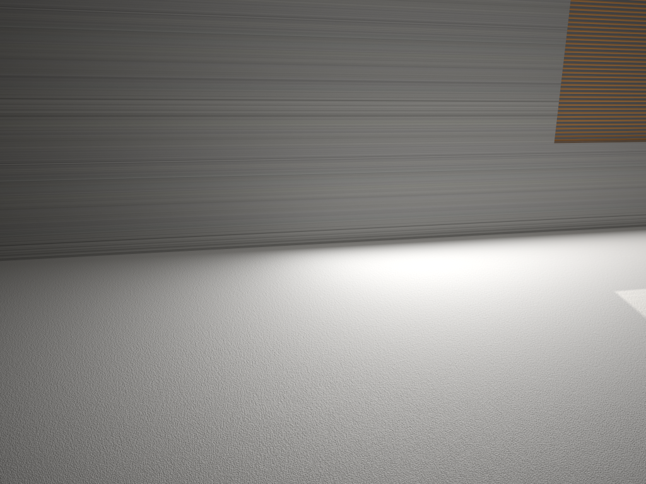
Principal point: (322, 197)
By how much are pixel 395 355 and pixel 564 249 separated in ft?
6.41

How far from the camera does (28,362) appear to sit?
7.34ft

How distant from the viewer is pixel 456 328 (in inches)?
102

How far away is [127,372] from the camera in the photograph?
2182 millimetres

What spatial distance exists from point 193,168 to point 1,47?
4.06 ft

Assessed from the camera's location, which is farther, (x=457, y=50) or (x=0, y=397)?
(x=457, y=50)

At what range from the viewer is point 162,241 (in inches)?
139

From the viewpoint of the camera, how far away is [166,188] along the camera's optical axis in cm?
347

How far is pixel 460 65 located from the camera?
3714 mm

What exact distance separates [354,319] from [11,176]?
2.17 m

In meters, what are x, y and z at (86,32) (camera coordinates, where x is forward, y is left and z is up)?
(3.17, 1.34, 0.94)

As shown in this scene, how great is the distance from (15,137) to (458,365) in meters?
2.71

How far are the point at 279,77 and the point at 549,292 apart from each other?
2008mm

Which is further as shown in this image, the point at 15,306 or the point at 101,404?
the point at 15,306

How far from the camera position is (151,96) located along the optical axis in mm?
3324

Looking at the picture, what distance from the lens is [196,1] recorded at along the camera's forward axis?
3.26 meters

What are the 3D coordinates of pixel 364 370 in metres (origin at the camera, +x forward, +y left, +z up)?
(2.22, -0.17, -0.69)

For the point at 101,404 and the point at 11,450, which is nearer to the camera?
the point at 11,450

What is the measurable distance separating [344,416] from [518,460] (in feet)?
1.87

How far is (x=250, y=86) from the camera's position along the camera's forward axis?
3.44m

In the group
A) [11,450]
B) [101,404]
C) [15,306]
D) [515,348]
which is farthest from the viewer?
[15,306]

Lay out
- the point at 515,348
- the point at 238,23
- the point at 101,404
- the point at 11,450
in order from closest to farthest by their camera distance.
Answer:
1. the point at 11,450
2. the point at 101,404
3. the point at 515,348
4. the point at 238,23

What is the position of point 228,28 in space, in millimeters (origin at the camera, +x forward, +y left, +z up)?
(3333, 564, 1013)
